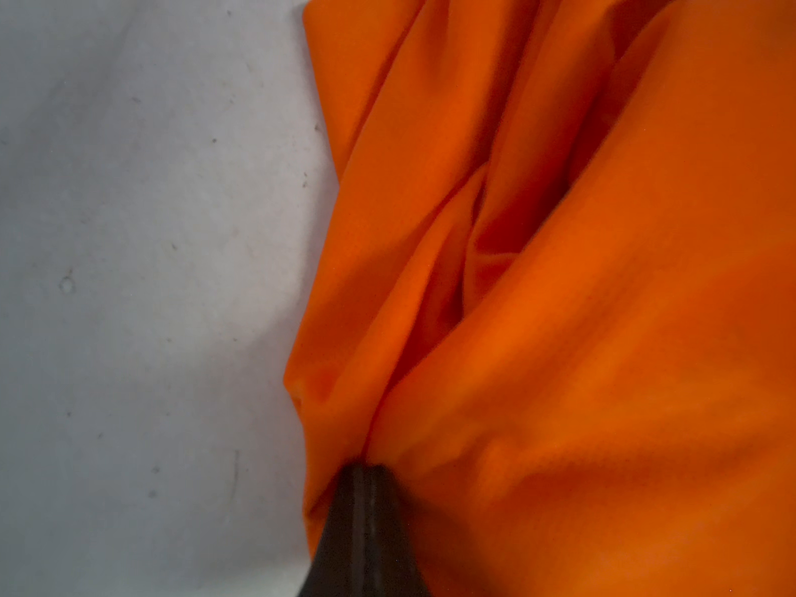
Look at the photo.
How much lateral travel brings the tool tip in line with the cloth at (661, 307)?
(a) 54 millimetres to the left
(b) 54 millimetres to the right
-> (b) 54 millimetres to the right
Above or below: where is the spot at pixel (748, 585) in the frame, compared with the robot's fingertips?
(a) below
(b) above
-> (a) below
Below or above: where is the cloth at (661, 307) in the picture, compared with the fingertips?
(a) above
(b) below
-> (a) above
